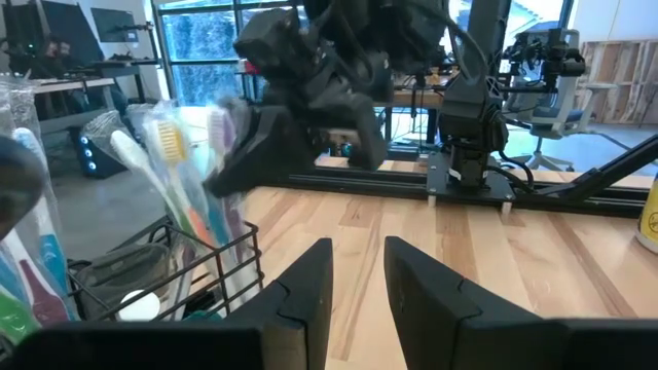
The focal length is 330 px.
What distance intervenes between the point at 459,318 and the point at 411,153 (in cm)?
266.7

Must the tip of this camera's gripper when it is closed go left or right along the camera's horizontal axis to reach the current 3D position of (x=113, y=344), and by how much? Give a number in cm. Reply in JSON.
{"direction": "left", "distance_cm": 3.3}

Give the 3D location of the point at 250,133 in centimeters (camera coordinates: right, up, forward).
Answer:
(-6.1, 4.2, 25.2)

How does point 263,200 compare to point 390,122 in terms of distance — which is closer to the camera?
point 263,200

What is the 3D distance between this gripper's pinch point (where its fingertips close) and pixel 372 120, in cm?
13.2

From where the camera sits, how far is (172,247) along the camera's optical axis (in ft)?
0.85

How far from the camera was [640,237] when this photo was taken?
1.305ft

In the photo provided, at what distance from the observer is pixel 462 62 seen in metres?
0.45

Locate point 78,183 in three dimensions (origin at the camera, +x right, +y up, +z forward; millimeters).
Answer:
(-2244, 42, 2927)

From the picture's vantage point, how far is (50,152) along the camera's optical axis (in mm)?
3070

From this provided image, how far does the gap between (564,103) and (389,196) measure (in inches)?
95.07

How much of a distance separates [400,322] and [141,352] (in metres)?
0.07

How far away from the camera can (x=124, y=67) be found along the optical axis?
3.62 metres

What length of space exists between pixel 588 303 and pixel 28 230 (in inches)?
17.48

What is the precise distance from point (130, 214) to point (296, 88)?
100.73 inches

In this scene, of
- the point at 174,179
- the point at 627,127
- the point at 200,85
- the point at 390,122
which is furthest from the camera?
the point at 200,85

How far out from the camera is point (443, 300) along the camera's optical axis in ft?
0.21

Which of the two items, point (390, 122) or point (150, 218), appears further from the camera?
point (390, 122)

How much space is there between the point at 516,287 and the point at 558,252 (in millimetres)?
99

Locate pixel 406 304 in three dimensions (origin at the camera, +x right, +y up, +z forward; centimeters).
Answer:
(1.9, -3.0, 8.4)

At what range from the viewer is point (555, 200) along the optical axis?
48.2cm

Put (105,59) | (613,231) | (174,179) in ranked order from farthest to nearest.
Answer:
(105,59) → (613,231) → (174,179)

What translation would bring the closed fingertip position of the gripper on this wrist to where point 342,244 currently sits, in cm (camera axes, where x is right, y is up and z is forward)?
(0.5, -5.2, 31.5)

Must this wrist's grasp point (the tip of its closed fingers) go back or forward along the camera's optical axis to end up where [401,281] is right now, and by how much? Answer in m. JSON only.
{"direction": "back", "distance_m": 0.022}

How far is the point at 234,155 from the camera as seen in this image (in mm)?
242

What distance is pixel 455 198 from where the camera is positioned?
0.50 meters

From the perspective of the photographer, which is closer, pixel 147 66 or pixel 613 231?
pixel 613 231
